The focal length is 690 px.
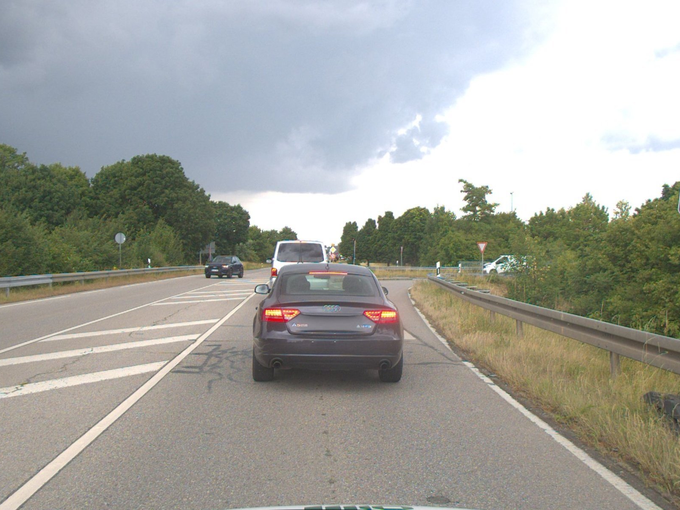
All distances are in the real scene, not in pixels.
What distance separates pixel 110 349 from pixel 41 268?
19790 millimetres

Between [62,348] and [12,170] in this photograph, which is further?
[12,170]

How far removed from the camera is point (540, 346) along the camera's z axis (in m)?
10.5

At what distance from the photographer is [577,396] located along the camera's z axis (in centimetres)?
666

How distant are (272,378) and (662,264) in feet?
79.8

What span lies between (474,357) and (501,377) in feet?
5.44

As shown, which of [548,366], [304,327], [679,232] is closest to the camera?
[304,327]

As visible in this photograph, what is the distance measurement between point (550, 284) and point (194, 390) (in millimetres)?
34673

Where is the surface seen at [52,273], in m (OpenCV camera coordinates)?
(-12.47, 0.76, 29.40)

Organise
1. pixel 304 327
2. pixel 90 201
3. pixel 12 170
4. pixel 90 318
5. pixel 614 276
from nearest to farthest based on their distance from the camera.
pixel 304 327, pixel 90 318, pixel 614 276, pixel 12 170, pixel 90 201

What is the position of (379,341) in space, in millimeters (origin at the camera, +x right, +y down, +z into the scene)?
(424, 890, 7429)

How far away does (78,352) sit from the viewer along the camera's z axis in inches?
411

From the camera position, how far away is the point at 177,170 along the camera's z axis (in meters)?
74.5

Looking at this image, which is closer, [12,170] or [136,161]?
[12,170]

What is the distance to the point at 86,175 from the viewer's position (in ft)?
257

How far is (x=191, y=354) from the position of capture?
414 inches

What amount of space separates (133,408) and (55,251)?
25796 mm

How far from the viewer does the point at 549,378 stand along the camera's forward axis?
7636 mm

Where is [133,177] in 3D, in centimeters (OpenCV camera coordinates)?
(-2247, -800, 7403)

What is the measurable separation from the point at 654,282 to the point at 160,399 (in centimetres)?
2352

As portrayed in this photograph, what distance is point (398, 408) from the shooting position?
22.9 ft

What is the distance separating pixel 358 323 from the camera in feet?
24.3
